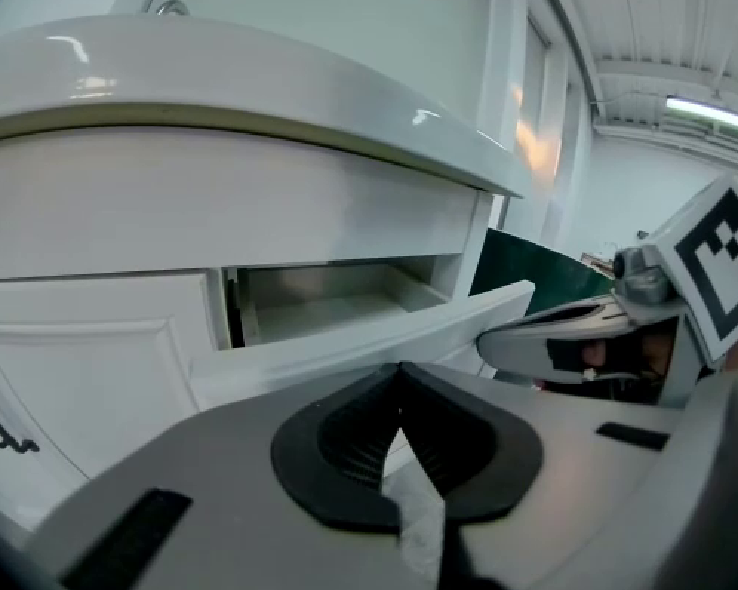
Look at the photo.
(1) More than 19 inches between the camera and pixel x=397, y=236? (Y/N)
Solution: N
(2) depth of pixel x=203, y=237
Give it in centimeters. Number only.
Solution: 12.5
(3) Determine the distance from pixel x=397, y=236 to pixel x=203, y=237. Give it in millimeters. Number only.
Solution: 160
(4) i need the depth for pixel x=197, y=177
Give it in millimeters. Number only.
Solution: 106
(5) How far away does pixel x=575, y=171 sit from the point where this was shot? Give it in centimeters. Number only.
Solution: 167.7
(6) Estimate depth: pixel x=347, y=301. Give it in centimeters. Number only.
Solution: 34.9
